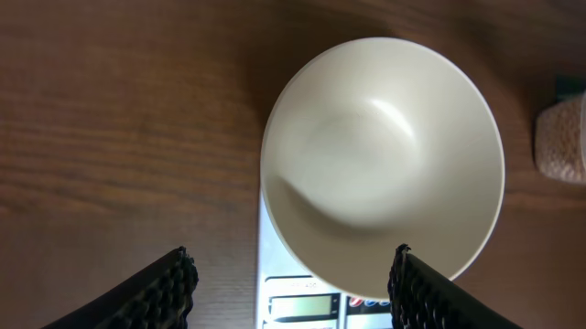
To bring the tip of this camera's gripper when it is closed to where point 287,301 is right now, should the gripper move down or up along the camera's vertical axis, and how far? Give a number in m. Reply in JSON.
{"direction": "down", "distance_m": 0.083}

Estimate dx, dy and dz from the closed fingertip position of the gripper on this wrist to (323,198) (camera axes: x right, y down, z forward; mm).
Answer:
(24, -5, 152)

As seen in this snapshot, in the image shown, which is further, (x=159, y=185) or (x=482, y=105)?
(x=159, y=185)

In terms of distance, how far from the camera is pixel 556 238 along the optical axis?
33.3 centimetres

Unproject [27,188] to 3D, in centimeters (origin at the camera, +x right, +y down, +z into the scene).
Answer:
(-21.6, 1.9, 23.6)

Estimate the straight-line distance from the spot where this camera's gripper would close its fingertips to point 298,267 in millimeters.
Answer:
167

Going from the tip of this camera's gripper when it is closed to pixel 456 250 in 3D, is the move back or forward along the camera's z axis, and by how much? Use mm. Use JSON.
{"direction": "forward", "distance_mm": 106}

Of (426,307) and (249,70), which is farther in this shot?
(249,70)

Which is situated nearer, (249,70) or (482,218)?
(482,218)

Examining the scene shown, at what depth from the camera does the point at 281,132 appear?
0.201m

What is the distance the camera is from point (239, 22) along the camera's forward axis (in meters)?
0.277

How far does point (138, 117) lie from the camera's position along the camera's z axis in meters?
0.256

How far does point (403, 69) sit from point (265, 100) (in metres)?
0.124

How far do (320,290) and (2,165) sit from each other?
27.8 cm

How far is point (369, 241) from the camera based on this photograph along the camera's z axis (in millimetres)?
237

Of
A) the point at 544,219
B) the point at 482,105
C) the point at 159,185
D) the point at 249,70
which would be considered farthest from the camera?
the point at 544,219

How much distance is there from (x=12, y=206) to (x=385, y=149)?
0.307 meters

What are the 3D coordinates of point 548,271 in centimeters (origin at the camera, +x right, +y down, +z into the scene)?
(28.1, 12.0, 32.8)

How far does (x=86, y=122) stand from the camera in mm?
247

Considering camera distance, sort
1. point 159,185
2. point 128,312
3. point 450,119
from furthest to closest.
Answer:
point 159,185, point 450,119, point 128,312

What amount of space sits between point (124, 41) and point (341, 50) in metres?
0.195

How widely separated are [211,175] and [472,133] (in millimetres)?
211

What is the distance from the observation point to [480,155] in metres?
0.213

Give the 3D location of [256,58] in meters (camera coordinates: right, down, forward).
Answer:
(-0.036, -0.099, 0.278)

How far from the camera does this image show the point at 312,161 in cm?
24.5

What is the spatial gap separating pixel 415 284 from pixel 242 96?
0.229 meters

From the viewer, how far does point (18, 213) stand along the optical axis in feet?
0.769
